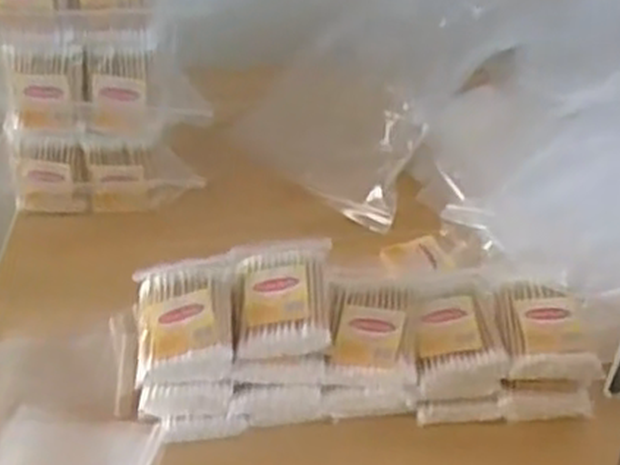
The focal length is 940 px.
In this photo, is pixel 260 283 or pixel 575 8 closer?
pixel 260 283

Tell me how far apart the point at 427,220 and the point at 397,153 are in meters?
0.057

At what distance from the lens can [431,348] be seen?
569mm

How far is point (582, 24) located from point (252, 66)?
277 mm

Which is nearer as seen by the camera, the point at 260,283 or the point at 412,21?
the point at 260,283

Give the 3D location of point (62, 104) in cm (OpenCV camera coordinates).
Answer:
(-17.9, -9.2, 68.5)

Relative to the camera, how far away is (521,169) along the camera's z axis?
69.4 centimetres

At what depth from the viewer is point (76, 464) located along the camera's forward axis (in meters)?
0.571

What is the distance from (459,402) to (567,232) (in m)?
0.141

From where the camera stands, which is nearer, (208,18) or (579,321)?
(579,321)

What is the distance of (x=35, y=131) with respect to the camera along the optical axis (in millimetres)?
694

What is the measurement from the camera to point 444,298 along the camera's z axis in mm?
597

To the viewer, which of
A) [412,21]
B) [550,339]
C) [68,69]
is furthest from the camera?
[412,21]

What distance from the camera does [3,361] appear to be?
2.059 feet

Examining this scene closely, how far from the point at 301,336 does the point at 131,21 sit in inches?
10.15

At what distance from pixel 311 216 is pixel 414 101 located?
0.385 ft

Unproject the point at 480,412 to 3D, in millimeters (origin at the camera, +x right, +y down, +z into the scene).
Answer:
(110, 116, 599)

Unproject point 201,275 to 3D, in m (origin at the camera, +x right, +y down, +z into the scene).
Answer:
(-0.068, 0.027, 0.587)

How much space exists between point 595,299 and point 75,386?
1.114 ft

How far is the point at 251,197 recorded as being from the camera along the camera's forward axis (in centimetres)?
74.1

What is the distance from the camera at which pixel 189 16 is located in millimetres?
794

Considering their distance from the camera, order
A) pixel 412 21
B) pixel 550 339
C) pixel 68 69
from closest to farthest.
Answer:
pixel 550 339, pixel 68 69, pixel 412 21

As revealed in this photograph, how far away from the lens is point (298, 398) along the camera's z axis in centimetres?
57.3
